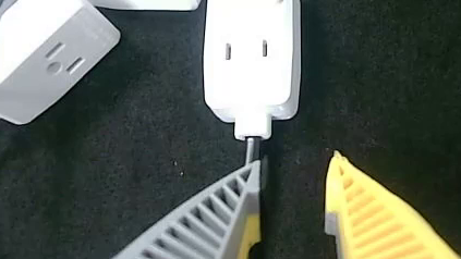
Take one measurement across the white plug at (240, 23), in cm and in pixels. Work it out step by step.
Actual size ~ 3.1 cm
Opposite edges: (206, 25), (300, 21)
Size in pixels = sqrt((300 - 206)**2 + (25 - 21)**2) = 94 px
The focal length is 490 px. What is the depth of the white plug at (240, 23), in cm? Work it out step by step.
Depth = focal length * actual size / size in pixels = 490 * 3.1 / 94 = 16.2 cm
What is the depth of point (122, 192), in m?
0.171
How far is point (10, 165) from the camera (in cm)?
18.0
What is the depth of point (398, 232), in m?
0.101
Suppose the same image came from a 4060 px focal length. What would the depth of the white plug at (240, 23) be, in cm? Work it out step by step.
Depth = focal length * actual size / size in pixels = 4060 * 3.1 / 94 = 133.9 cm
